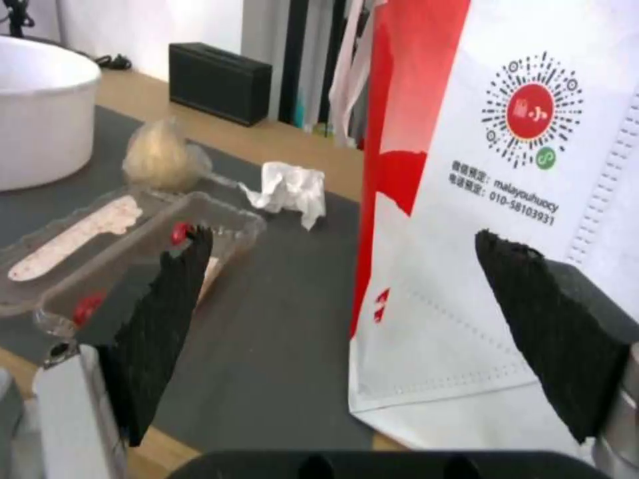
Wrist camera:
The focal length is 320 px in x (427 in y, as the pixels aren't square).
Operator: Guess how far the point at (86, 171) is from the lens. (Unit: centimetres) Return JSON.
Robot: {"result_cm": 43.0}
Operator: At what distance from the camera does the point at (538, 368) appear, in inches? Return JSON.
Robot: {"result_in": 3.7}
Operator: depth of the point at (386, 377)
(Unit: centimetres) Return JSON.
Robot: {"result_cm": 24.1}
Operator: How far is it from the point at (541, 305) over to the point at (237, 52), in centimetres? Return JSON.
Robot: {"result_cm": 85.0}
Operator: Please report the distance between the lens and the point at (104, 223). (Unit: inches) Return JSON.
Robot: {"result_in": 13.4}
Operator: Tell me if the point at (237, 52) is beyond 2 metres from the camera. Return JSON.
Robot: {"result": false}
